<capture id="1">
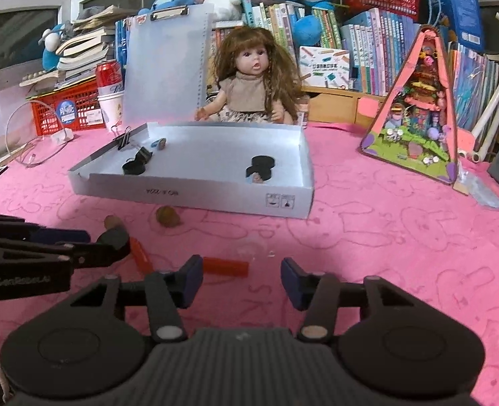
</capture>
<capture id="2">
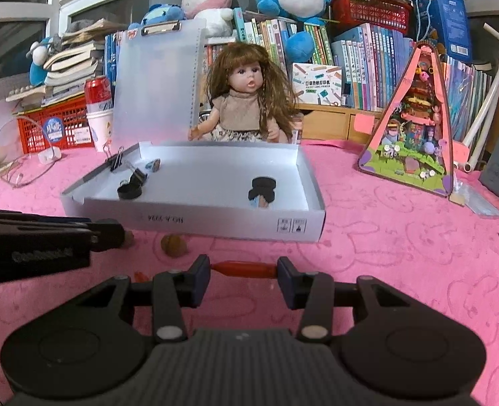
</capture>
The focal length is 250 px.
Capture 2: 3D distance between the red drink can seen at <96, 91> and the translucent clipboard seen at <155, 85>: 5.5 inches
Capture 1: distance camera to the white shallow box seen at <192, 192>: 9.6 inches
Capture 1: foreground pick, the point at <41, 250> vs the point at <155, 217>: The point at <41, 250>
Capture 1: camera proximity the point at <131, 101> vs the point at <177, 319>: The point at <177, 319>
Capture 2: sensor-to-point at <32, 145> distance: 22.4 inches
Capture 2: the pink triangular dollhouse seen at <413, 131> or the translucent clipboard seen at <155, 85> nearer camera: The pink triangular dollhouse
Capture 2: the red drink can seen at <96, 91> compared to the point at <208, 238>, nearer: The point at <208, 238>
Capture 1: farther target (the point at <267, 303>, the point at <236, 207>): The point at <236, 207>
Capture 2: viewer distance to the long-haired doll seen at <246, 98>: 18.2 inches
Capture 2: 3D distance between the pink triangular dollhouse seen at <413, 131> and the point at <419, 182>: 3.4 inches
